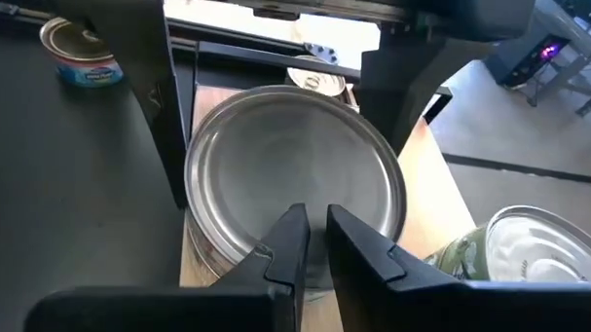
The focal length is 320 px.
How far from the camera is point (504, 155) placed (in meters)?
1.968

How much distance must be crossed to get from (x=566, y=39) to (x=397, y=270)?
129.61 inches

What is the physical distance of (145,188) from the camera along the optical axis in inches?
11.97

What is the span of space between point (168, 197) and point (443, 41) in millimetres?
270

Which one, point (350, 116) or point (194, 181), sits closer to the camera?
point (194, 181)

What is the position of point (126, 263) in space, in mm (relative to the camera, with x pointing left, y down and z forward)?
(142, 82, 261)

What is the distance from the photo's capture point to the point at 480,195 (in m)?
1.688

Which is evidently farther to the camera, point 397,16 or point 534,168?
point 534,168

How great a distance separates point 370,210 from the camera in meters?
0.119

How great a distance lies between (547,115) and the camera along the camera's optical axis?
2442 millimetres

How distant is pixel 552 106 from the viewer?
255.3cm

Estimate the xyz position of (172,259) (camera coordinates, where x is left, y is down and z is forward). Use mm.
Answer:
(108, 82, 275)

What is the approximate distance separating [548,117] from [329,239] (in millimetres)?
3052

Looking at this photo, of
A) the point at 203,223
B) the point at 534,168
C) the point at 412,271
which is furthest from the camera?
the point at 534,168

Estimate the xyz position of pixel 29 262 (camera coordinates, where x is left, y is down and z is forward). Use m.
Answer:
(0.208, 0.075, 0.242)

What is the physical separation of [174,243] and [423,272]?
0.262 m

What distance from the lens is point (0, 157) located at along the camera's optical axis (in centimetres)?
28.0

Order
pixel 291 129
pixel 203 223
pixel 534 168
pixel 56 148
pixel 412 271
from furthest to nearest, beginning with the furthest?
1. pixel 534 168
2. pixel 56 148
3. pixel 291 129
4. pixel 203 223
5. pixel 412 271

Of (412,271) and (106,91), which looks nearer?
(412,271)

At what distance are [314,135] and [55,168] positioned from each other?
28.3 cm

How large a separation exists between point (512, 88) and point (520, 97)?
10.3 centimetres

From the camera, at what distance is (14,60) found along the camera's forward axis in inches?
13.48

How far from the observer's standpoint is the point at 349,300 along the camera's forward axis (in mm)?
81
